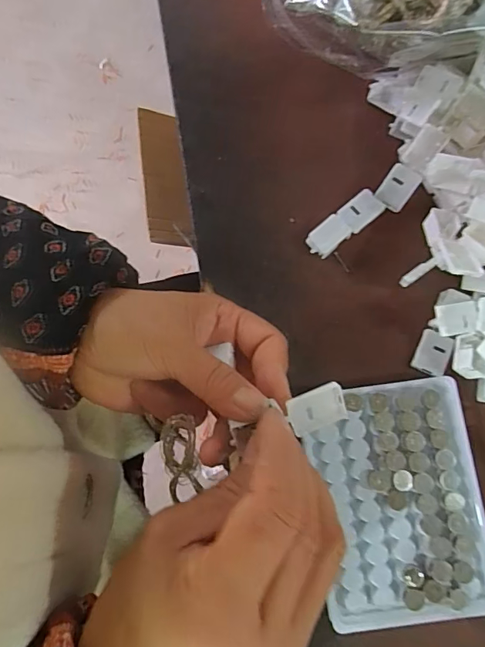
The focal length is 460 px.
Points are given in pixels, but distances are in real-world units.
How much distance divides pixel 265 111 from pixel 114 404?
228mm

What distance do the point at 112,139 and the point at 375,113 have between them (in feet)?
3.078

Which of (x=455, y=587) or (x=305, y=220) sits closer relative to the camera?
(x=455, y=587)

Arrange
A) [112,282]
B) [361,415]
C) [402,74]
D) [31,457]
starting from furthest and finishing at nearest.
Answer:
1. [402,74]
2. [361,415]
3. [112,282]
4. [31,457]

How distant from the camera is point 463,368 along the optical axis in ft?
0.929

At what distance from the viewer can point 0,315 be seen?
0.785 ft

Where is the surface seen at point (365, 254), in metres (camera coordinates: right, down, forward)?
(0.082, -0.047, 0.312)

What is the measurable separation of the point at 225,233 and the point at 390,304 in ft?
0.392

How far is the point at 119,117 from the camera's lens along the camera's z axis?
1.119m

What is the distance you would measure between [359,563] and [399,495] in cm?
4.5

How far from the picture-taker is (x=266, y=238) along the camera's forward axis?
0.312m

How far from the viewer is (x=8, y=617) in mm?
178

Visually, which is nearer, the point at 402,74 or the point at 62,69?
the point at 402,74

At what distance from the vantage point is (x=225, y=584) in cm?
15.4

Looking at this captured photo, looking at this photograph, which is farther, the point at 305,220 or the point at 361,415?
the point at 305,220

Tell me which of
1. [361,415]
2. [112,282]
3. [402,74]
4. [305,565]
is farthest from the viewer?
[402,74]

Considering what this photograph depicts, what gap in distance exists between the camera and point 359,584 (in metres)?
0.266

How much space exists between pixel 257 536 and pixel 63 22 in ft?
4.760

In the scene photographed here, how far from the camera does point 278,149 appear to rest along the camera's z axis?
32.7 cm

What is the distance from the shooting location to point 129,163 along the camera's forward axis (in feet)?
3.618

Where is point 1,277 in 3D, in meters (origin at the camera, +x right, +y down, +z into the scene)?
(-0.127, -0.025, 0.241)

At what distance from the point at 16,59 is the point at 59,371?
1.265 m

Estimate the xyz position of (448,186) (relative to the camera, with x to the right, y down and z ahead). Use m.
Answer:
(0.130, -0.087, 0.295)
